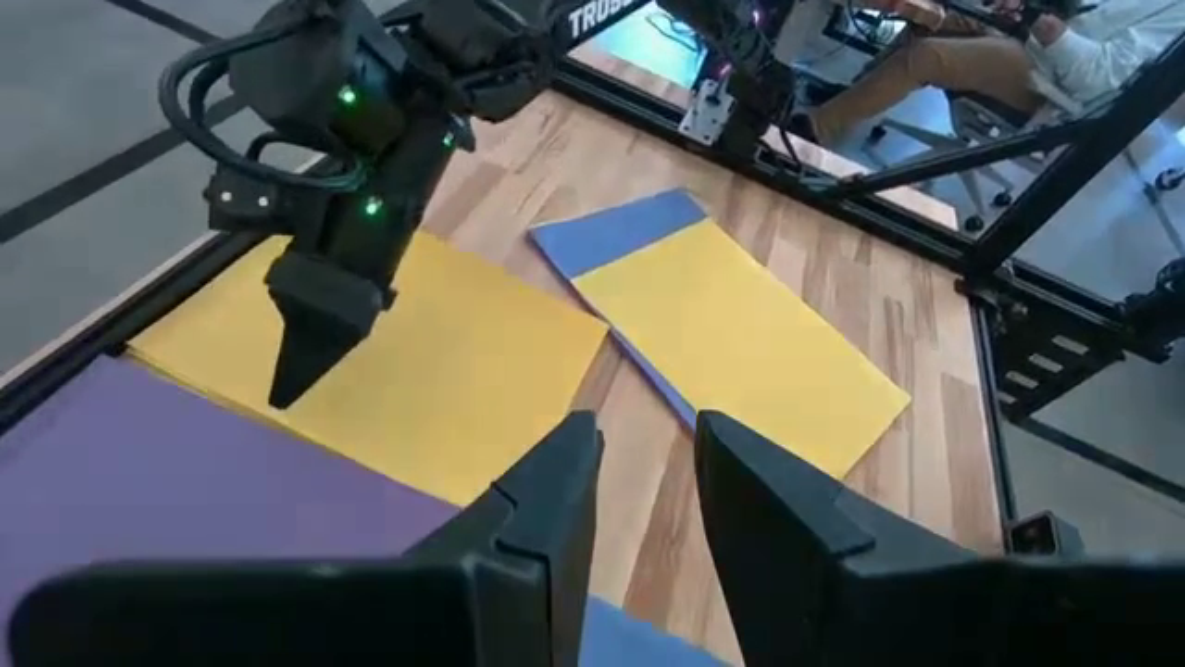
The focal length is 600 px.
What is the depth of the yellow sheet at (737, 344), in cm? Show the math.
True size ≈ 30.8 cm
Opposite edges: (634, 252), (861, 454)
Apparent size = √((861 - 634)² + (454 - 252)²) = 304 px
Distance = focal length · true size / apparent size = 600 · 30.8 / 304 = 60.8 cm
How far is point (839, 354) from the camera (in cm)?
65.0
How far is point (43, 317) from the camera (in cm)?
128.6
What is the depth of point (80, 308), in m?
1.320
